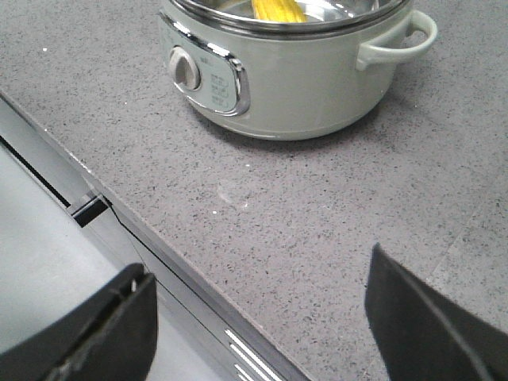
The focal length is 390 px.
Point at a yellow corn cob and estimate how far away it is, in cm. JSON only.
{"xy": [282, 15], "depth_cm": 38.2}
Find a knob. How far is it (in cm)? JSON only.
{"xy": [184, 71], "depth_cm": 34.8}
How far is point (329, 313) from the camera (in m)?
0.308
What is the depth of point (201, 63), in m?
0.333
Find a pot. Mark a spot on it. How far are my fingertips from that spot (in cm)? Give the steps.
Where the fingertips would meet: at (261, 288), depth ≈ 11.7 cm
Pot: at (267, 79), depth ≈ 32.3 cm
Ahead = object depth − fingertip depth = 32.3 − 11.7 = 20.6 cm
Right of the fingertips ≈ 1.0 cm
Down from the fingertips ≈ -11.6 cm
Straight-line distance = √(ahead² + right² + down²) = √(20.6² + 1.0² + (-11.6)²) = 23.7 cm
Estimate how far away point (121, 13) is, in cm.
55.6
